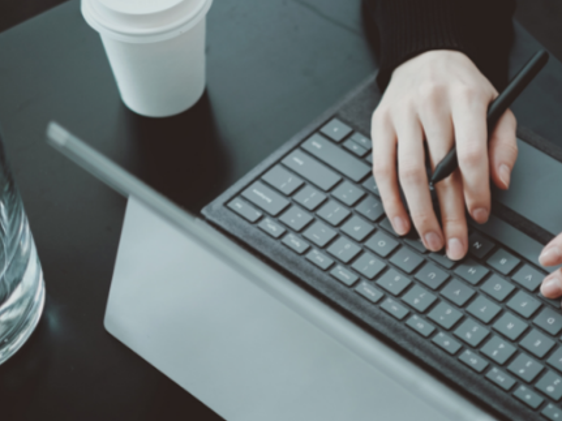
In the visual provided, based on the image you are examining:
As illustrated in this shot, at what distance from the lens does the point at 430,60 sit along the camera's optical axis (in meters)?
0.69

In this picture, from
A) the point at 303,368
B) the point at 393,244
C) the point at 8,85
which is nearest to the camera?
the point at 303,368

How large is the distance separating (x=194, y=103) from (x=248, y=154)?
7 cm

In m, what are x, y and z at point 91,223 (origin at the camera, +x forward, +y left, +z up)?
(0.63, 0.15, -0.01)

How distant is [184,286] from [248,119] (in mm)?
214

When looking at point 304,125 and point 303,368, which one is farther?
point 304,125

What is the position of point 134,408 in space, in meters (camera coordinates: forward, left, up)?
(0.54, 0.10, -0.14)

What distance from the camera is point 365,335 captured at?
0.39m

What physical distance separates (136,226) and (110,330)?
0.29ft

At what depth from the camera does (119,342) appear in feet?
1.85

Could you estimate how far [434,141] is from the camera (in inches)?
25.4

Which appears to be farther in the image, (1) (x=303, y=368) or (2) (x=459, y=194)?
(2) (x=459, y=194)

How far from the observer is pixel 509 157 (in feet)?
2.02

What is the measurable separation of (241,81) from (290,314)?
0.98 ft

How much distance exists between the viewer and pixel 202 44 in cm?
63

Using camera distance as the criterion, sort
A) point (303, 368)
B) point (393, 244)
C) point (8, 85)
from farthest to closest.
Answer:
1. point (8, 85)
2. point (393, 244)
3. point (303, 368)

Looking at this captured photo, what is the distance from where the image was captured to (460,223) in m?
0.58

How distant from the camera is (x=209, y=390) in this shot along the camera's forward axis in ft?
1.69

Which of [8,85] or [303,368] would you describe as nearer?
[303,368]

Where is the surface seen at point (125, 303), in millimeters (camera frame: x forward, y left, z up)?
(548, 109, -65)

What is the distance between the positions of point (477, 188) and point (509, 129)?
8cm

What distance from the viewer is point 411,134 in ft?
2.06

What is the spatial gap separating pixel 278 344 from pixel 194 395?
81 mm
